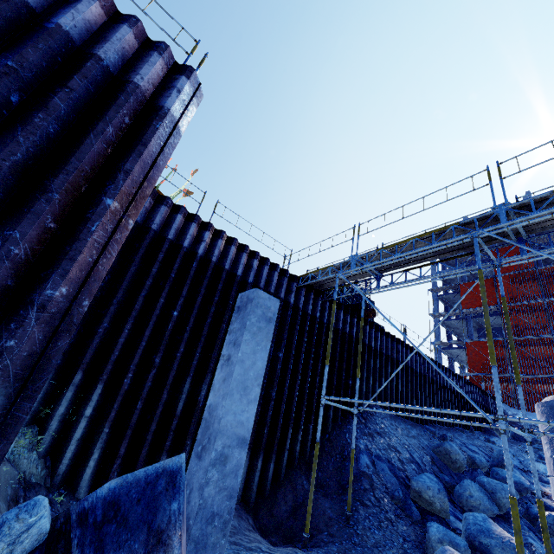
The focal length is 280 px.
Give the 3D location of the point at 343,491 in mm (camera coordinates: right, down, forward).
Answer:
(2045, 6617, 8555)

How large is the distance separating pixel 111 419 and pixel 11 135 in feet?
19.2

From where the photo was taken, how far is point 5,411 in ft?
8.80

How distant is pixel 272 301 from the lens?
17.6 ft

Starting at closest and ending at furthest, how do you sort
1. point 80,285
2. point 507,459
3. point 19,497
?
1. point 80,285
2. point 507,459
3. point 19,497

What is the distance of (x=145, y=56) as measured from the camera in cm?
454

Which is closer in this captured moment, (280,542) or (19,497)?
(19,497)

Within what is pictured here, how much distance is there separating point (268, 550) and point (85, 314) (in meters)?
6.46

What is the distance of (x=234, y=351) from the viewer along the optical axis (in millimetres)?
4793

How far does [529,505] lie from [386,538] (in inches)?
273

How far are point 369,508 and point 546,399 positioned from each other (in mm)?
5359

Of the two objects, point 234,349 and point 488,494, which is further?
point 488,494

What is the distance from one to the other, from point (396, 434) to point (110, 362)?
11126 millimetres

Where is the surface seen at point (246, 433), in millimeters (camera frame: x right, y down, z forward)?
(-489, 2488, 4410)

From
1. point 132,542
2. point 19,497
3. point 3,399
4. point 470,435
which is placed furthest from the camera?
point 470,435

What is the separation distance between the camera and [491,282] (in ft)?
114

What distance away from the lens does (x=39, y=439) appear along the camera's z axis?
5.54m

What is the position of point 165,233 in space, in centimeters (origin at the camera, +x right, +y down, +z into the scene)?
(-331, -130, 823)

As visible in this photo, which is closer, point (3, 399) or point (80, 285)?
point (3, 399)

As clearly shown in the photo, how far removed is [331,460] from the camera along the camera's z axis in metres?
9.50

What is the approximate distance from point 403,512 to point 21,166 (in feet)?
37.4

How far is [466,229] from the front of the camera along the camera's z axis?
23.5ft

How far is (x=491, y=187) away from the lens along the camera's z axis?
6672 mm
